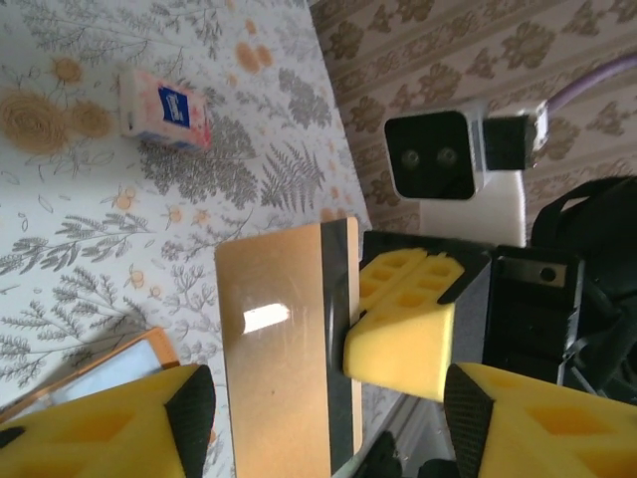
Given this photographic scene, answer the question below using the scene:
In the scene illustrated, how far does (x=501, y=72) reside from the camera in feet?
1.929

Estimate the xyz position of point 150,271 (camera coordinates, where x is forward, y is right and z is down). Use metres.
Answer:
(0.317, -0.140, 0.026)

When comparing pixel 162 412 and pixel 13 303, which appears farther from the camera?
pixel 13 303

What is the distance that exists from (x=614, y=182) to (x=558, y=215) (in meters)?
0.031

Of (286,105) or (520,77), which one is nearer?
(286,105)

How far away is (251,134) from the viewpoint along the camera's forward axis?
0.460 metres

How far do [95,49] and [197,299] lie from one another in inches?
8.88

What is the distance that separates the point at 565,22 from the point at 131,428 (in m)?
0.688

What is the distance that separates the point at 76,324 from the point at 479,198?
26.6 cm

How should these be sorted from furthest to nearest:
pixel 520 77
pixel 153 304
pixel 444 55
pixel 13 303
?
pixel 444 55 > pixel 520 77 > pixel 153 304 > pixel 13 303

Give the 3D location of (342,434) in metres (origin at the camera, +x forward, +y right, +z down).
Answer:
(0.127, 0.007, 0.064)

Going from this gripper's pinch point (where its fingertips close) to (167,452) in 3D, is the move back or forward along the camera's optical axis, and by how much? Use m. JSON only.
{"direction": "back", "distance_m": 0.025}

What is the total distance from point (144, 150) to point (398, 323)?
0.966 feet

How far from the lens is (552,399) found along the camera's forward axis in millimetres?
69

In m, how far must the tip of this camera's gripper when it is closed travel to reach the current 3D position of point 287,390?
0.017

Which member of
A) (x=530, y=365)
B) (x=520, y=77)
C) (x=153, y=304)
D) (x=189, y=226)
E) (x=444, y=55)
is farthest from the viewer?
(x=444, y=55)

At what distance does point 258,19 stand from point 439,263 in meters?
0.496

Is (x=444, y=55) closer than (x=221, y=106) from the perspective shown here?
No

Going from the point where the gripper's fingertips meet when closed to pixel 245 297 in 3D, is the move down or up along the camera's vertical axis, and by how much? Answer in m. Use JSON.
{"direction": "up", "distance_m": 0.021}

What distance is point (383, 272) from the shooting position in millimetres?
159

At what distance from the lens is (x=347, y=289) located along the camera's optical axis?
12.5 cm

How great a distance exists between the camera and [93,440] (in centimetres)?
6.4

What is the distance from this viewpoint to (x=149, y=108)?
0.315 m

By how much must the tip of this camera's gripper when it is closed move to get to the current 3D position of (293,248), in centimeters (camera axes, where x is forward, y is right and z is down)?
(0.9, -0.9, -3.2)

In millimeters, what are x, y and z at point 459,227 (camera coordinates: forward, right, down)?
(192, 68, -6)

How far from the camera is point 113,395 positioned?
0.074m

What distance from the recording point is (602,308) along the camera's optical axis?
0.207m
